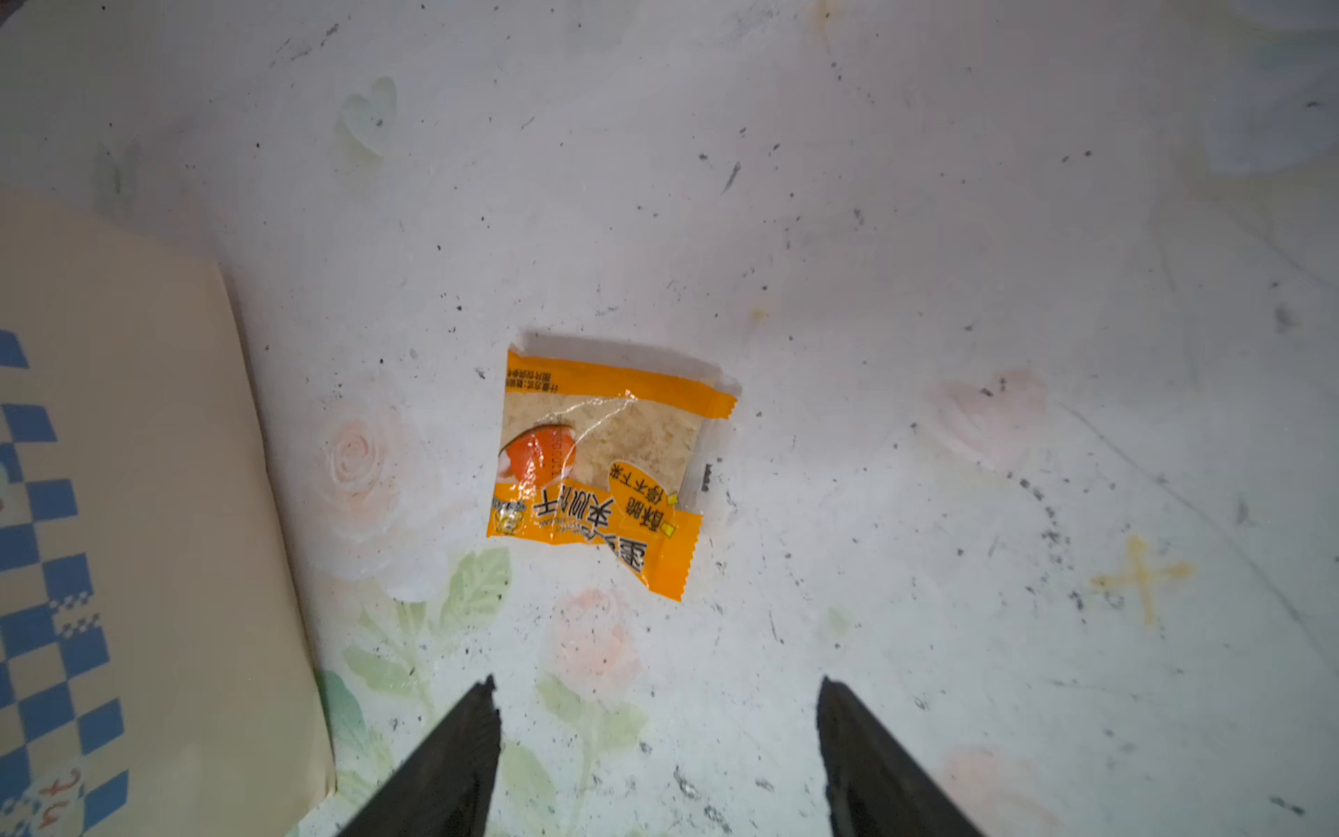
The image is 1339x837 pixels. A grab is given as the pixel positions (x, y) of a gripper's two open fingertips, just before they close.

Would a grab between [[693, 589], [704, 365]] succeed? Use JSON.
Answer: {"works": false, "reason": "slips"}

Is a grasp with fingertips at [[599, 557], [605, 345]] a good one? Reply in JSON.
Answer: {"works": true}

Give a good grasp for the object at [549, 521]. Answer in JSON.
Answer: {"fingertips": [[595, 342], [607, 566]]}

